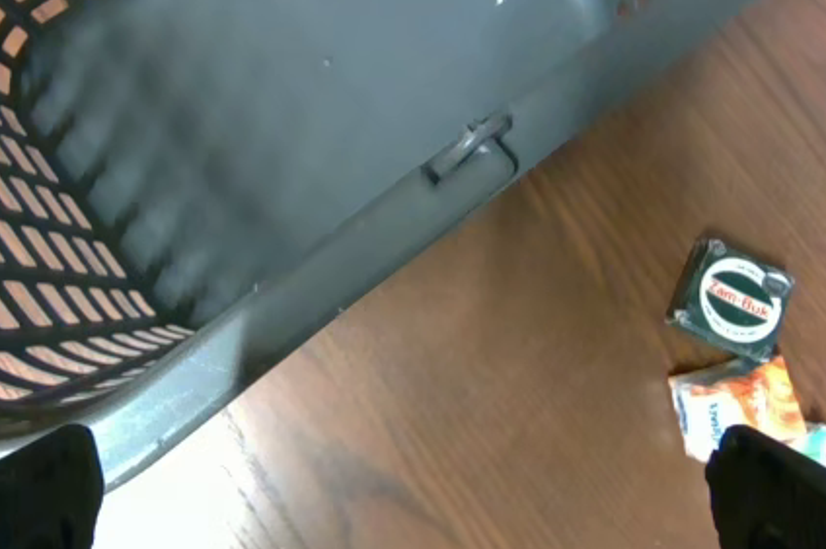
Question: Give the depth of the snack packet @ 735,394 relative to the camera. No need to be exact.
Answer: That's 39 cm.

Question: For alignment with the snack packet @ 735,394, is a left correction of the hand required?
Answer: nope

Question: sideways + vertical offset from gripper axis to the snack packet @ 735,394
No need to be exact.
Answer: Move 21 cm to the right and 19 cm down.

